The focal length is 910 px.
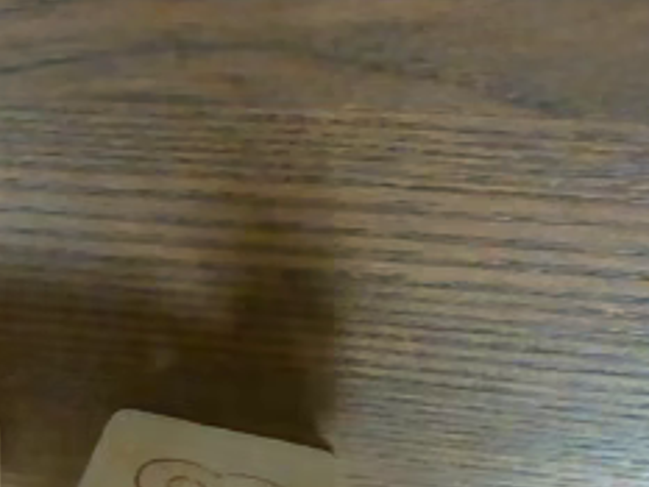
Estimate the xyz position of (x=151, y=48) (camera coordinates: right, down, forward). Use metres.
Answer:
(-0.020, -0.022, 0.101)

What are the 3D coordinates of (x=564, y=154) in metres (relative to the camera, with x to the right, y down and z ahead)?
(0.025, -0.010, 0.104)

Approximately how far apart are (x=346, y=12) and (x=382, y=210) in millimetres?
22

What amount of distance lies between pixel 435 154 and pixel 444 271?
0.045 ft

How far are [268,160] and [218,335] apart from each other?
0.90 inches

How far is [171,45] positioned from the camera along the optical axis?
0.100 metres

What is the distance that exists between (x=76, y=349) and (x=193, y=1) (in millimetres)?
46

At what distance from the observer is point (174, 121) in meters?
0.103

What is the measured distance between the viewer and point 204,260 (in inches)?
4.26

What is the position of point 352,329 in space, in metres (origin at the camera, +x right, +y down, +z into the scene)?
(0.003, 0.010, 0.110)

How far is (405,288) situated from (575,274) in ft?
0.061

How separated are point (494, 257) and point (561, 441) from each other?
0.081 feet

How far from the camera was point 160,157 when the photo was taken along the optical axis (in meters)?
0.104

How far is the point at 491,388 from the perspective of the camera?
112 mm

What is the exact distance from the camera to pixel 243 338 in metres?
0.111

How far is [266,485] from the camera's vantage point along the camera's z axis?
10.5cm

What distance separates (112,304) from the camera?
0.361 ft

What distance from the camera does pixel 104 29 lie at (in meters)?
0.100
